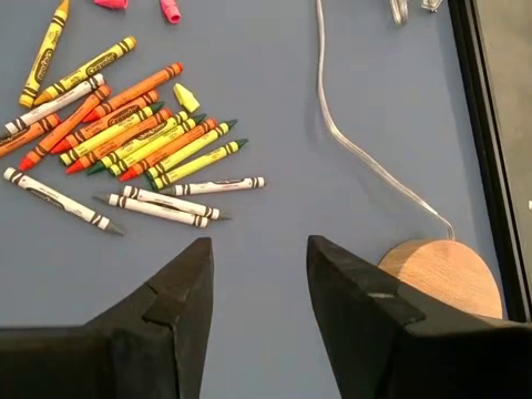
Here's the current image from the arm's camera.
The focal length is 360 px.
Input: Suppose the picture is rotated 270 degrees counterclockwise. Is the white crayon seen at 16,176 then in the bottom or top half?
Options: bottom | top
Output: top
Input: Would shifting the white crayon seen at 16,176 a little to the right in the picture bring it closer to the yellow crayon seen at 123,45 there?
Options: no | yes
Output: yes
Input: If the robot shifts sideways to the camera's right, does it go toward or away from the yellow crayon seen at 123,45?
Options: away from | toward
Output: away from
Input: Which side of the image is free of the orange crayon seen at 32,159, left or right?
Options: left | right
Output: right
